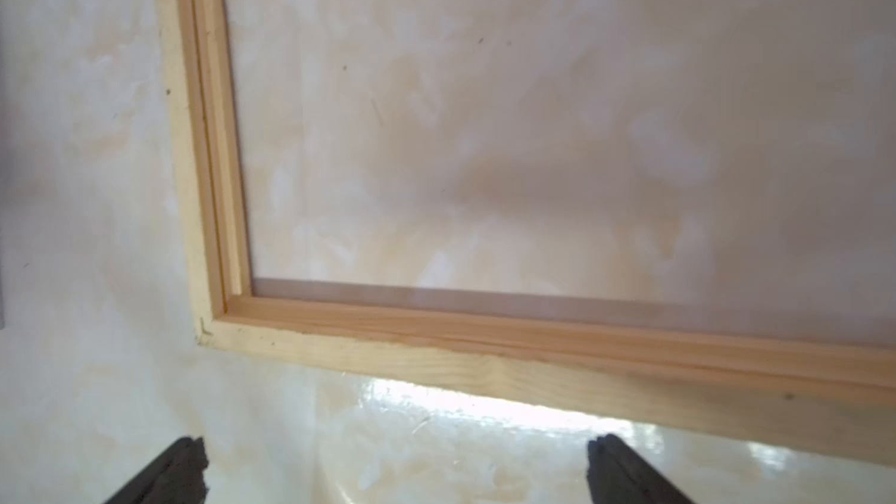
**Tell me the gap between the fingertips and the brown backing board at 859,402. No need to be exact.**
11 cm

